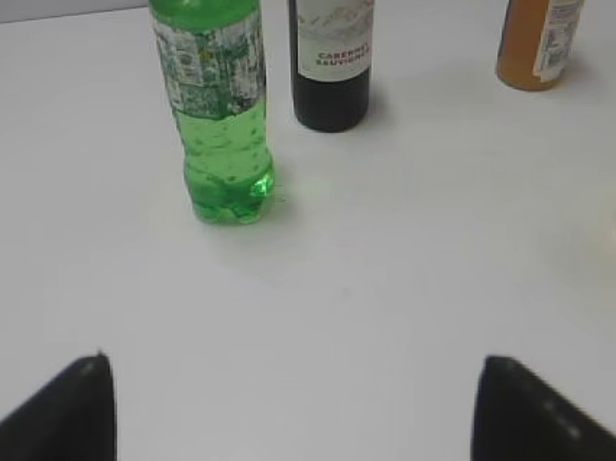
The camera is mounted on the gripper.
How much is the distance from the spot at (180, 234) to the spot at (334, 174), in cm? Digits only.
12.6
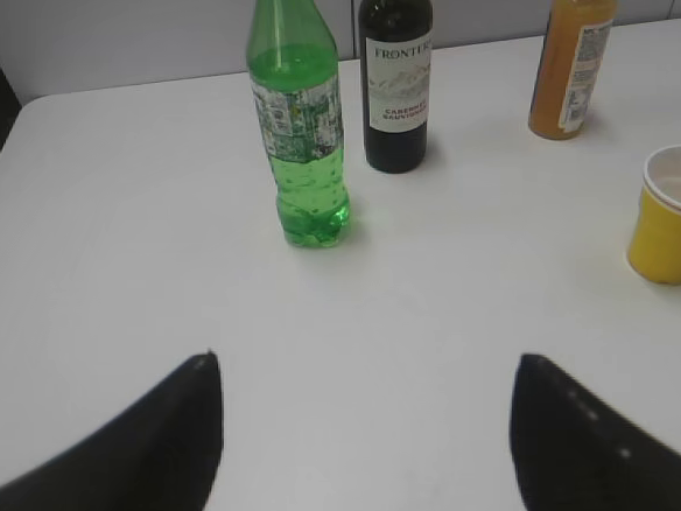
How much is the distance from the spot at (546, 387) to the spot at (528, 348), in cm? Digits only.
33.8
